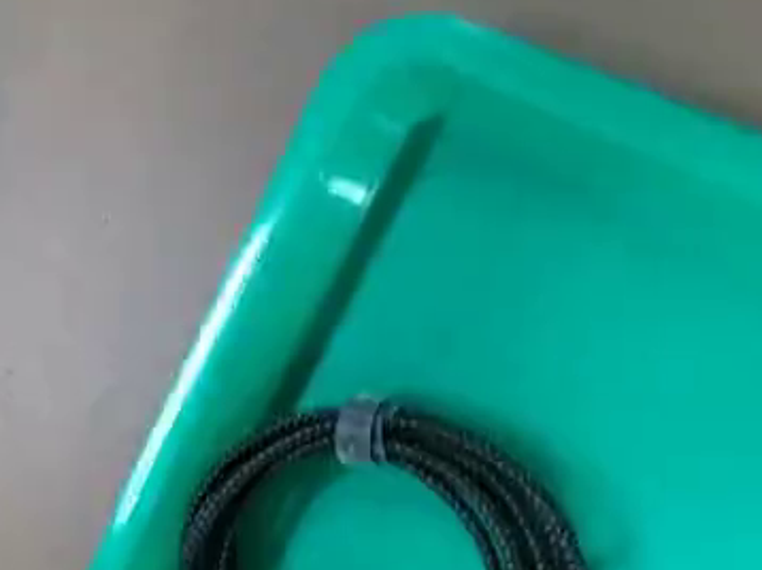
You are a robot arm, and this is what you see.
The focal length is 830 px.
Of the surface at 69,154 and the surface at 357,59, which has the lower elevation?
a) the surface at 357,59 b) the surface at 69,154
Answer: b
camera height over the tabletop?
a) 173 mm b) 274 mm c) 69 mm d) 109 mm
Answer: b
